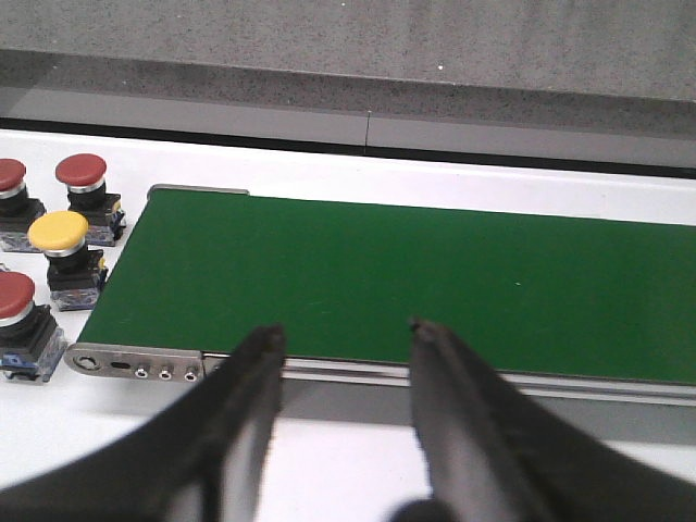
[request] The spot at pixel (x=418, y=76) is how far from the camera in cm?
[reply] 53.2
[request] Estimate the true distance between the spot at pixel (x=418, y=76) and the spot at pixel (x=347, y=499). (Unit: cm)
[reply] 38.6
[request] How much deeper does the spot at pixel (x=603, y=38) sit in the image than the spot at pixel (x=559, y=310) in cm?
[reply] 28.2
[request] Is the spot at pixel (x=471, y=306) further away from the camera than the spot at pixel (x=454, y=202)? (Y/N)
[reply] N
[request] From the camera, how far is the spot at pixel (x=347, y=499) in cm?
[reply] 32.3
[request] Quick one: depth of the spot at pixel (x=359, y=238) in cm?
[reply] 39.6
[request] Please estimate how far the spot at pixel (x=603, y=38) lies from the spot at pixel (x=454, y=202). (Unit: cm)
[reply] 29.4
